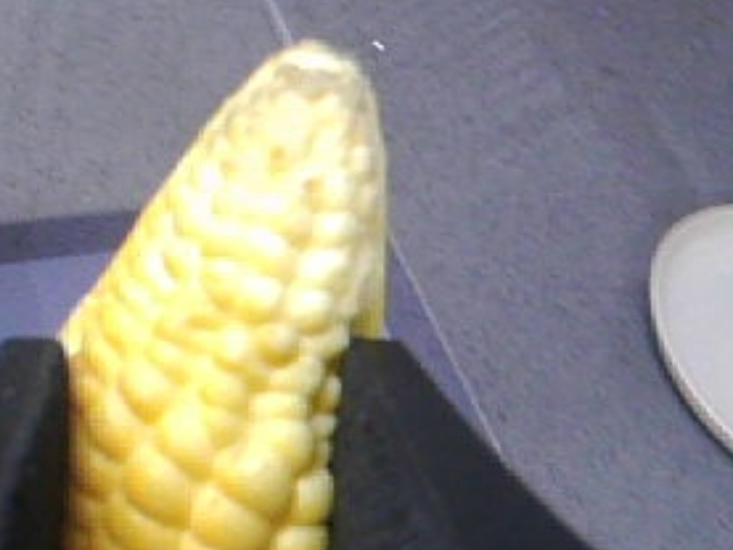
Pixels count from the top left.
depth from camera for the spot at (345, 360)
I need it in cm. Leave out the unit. 11.5
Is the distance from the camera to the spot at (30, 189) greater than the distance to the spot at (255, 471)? yes
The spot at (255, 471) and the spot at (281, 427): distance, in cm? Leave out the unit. 0.4
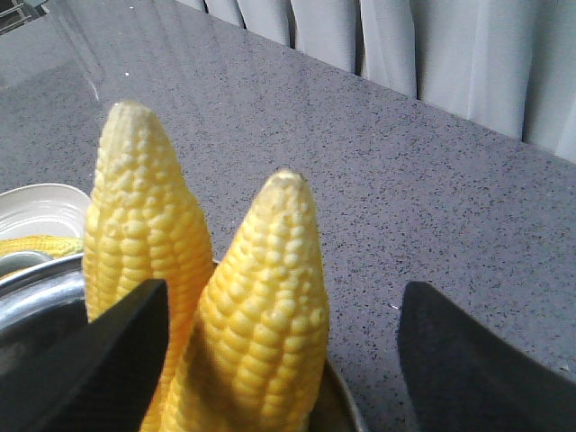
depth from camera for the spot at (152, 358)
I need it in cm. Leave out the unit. 10.1
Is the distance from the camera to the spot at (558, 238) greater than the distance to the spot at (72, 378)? yes
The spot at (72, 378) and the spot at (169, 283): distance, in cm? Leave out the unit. 6.6
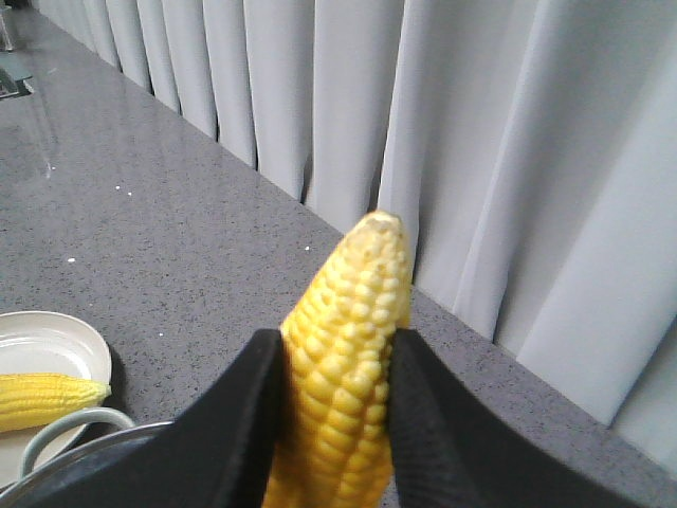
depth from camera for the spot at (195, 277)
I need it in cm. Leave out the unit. 62.2
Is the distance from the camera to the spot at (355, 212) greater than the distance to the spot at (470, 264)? yes
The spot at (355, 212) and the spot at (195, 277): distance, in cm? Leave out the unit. 21.4
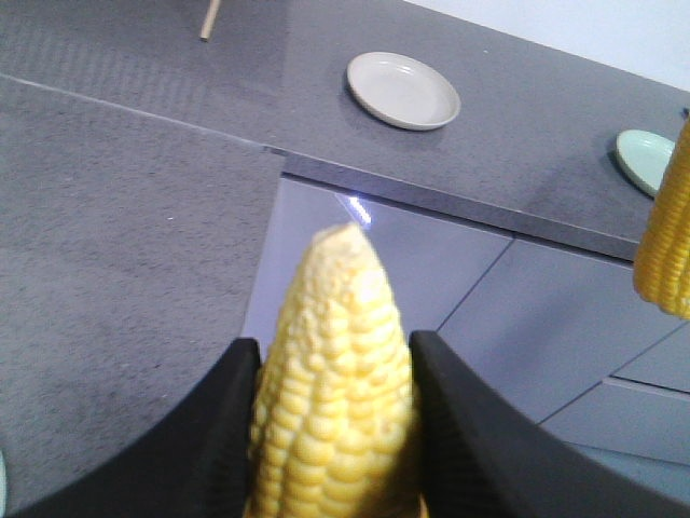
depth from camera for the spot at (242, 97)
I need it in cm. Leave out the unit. 80.4
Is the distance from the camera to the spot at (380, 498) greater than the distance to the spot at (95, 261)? no
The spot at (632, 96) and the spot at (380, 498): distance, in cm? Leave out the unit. 129.4
